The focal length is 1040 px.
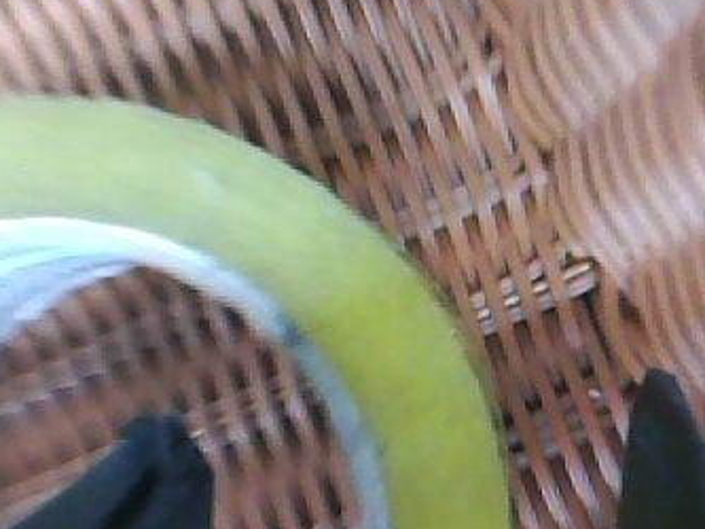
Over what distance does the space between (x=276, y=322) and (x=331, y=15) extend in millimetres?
72

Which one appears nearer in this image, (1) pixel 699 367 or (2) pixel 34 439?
(1) pixel 699 367

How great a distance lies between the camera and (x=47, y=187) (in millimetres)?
136

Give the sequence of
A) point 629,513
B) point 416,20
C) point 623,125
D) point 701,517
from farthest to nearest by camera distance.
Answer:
point 416,20 > point 623,125 > point 629,513 > point 701,517

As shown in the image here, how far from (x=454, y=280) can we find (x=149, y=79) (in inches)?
2.59

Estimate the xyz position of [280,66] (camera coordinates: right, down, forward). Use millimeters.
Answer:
(-13, -35, 185)

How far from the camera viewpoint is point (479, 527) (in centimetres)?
12.8

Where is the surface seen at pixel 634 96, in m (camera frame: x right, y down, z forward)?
(0.040, -0.024, 0.145)

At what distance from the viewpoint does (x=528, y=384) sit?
0.573ft

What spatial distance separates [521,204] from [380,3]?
43 mm

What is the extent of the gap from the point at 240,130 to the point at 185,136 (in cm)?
5.2

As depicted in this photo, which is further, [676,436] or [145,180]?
[145,180]

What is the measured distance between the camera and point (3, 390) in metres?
0.190

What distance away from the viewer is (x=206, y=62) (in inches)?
7.40

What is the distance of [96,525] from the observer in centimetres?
9.1

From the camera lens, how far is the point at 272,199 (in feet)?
0.434

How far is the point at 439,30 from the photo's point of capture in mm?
179

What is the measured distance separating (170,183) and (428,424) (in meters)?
0.045

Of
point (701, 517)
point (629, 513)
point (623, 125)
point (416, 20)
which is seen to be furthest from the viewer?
point (416, 20)

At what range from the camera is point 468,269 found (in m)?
0.177

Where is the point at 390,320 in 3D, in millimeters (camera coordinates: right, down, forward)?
(5, 7, 130)
